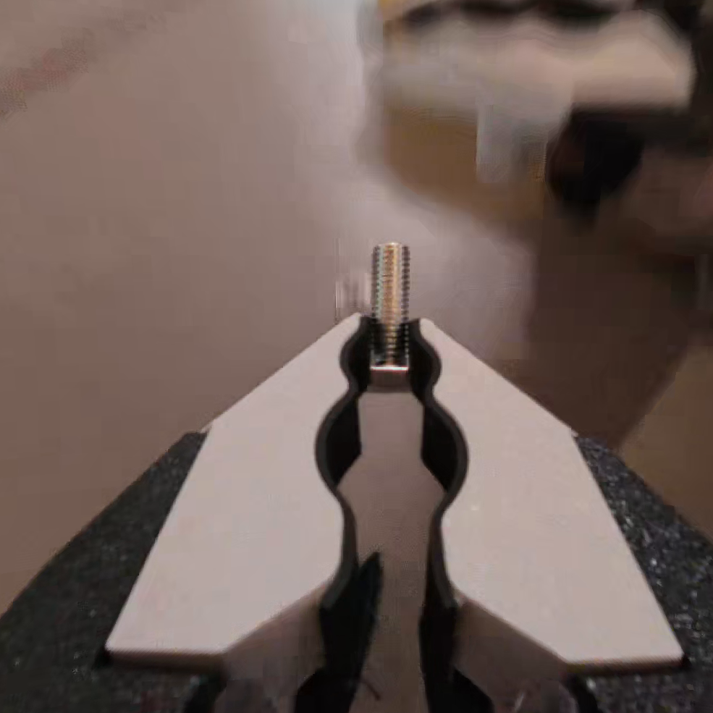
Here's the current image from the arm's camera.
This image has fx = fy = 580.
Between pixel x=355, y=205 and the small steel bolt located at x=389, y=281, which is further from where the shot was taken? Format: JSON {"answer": "pixel x=355, y=205"}
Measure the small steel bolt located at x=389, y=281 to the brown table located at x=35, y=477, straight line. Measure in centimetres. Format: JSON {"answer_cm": 16.2}
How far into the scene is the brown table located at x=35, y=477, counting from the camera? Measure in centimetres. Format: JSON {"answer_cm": 22.3}
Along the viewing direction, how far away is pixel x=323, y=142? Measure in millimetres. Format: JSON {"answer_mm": 342}
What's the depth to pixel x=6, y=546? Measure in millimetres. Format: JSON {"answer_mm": 207}
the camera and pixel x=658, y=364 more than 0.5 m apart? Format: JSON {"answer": false}
